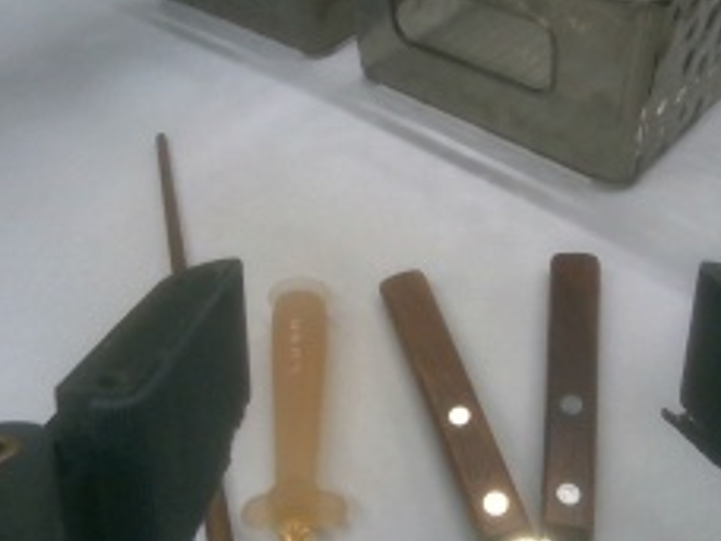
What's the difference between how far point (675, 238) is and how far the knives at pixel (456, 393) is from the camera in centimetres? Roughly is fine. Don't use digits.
Four centimetres.
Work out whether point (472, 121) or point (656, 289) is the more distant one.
Point (472, 121).
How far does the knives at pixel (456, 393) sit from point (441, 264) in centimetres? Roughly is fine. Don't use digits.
Six centimetres.
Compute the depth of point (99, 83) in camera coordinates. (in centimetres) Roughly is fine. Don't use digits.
Thirty-seven centimetres.
